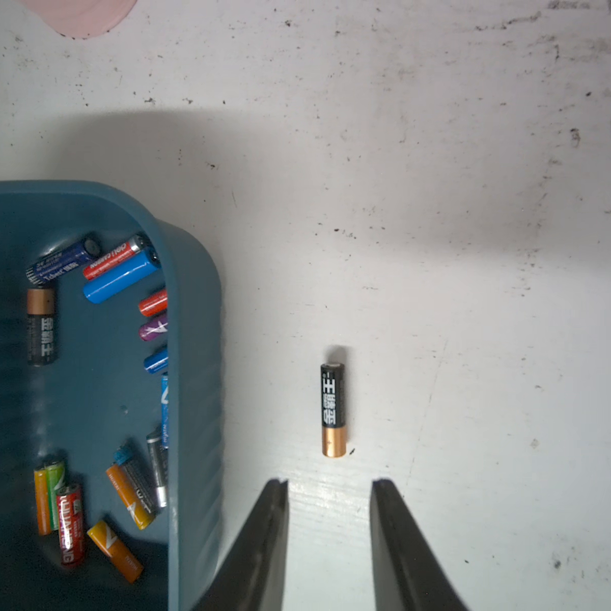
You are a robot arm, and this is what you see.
Looking down the gripper's axis, the fingertips are behind the black-and-copper battery seen at [332, 372] by 91 millimeters.
The vertical component of the blue battery seen at [77, 253]'s offset from the gripper axis, in the wrist image, is 20 millimeters up.
The along-axis distance from the fingertips to the blue battery seen at [77, 253] works out to 139 millimeters.
For alignment with the blue battery seen at [77, 253], the direction of travel is left.
